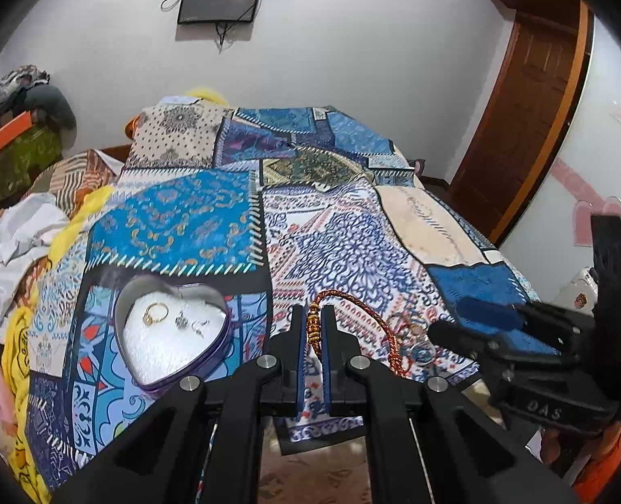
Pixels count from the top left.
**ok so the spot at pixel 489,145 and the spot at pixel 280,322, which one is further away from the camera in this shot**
the spot at pixel 489,145

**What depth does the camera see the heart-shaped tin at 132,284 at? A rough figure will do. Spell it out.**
seven inches

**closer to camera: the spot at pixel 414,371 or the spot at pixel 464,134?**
the spot at pixel 414,371

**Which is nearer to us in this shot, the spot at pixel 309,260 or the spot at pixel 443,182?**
the spot at pixel 309,260

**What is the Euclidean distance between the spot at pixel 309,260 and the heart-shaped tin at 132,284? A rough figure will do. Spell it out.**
seven inches

